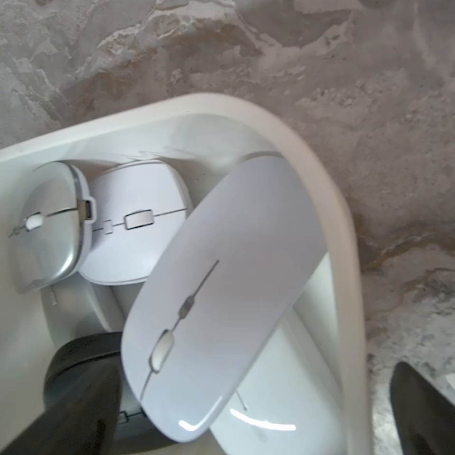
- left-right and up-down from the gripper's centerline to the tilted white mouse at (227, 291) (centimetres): 1.1 left, then 0.8 up
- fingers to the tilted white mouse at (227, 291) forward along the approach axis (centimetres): 2.6
